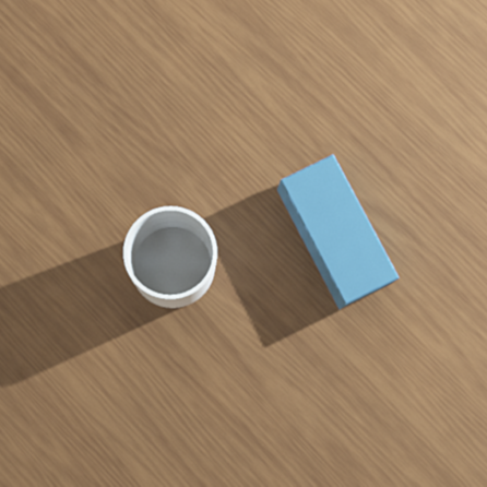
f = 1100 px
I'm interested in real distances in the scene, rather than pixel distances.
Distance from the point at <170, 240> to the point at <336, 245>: 10cm
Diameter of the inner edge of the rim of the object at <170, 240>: 5cm
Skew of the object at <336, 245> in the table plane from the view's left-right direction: 63°
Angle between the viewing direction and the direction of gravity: 9°
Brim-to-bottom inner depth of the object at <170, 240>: 5cm
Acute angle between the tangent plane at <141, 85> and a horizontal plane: 0°
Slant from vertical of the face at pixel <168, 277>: 90°
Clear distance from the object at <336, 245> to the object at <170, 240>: 5cm
